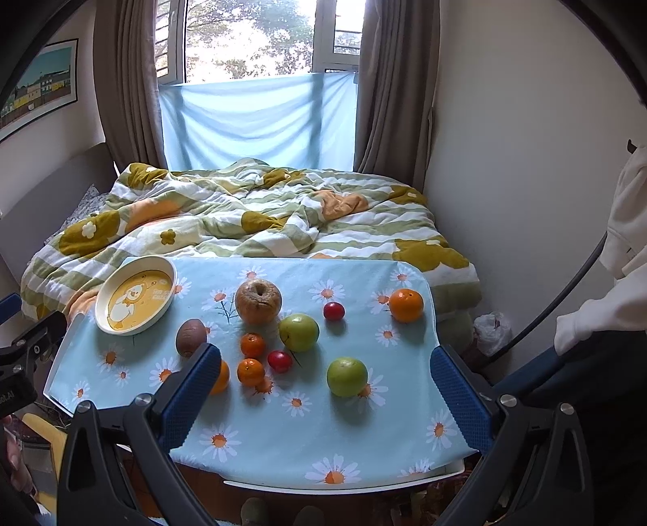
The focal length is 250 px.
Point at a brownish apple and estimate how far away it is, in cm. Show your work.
Location: (258, 302)
Edge pixels: (235, 302), (282, 302)
Size in pixels = 282 - 235 = 47 px
Physical size: about 6.8 cm
Distance = focal length * physical size / size in pixels = 250 * 6.8 / 47 = 36.2 cm
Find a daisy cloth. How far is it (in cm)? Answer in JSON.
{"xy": [291, 429], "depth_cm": 26.2}
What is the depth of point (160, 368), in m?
0.30
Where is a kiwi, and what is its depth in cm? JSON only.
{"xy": [191, 337], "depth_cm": 31.0}
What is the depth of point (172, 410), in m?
0.06
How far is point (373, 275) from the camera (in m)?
0.47
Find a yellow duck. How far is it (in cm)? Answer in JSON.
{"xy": [136, 300], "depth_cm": 37.7}
